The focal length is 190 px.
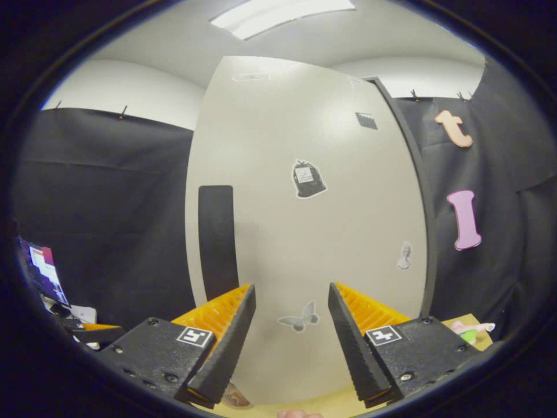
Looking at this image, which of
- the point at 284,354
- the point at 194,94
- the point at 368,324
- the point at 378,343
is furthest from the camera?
the point at 194,94

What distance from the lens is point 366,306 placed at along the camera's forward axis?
3.72 inches

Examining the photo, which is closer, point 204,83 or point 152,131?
point 152,131

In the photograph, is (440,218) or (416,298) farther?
(440,218)

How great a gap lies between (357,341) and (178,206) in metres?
1.08

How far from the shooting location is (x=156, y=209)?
903 mm

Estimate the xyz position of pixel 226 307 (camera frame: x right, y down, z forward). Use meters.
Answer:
(-0.036, 0.075, 0.106)

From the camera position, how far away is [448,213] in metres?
0.59

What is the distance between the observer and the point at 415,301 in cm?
22.9

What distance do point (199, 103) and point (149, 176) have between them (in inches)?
49.97

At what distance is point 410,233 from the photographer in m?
0.25

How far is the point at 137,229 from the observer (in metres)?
0.85

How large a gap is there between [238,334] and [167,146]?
52.69 inches

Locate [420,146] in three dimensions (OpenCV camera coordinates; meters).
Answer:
(0.729, -0.377, 0.708)

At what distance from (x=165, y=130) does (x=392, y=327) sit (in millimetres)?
1449

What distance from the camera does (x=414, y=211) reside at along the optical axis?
0.850ft

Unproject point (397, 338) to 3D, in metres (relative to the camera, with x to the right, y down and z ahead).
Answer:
(0.053, 0.067, 0.051)

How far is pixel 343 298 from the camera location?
0.11 m

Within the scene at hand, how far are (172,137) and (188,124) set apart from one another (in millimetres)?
665

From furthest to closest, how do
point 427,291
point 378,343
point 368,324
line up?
1. point 427,291
2. point 368,324
3. point 378,343

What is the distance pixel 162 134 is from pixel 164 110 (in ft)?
1.95

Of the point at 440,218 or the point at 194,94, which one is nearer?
the point at 440,218

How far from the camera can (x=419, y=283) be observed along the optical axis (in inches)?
9.31
